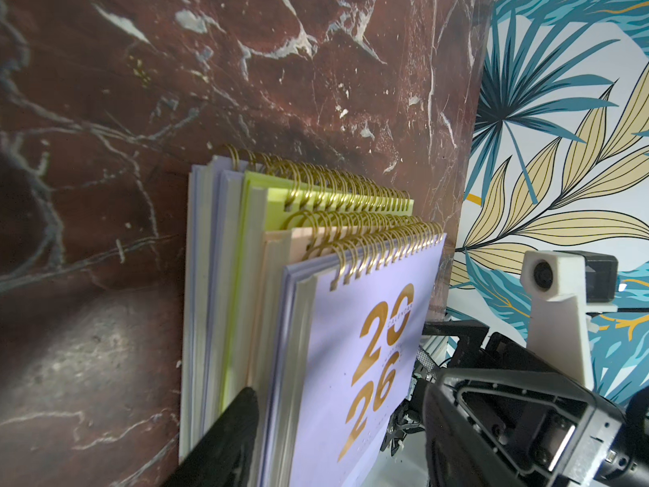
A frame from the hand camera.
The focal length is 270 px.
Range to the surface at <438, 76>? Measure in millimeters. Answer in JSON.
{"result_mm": 362}
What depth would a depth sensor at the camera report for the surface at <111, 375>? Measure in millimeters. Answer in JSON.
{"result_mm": 120}
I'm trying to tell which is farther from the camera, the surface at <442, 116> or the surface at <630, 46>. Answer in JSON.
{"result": "surface at <630, 46>"}
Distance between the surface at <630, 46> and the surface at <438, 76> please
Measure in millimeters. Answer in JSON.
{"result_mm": 459}
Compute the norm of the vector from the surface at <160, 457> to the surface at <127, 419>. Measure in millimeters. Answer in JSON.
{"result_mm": 31}
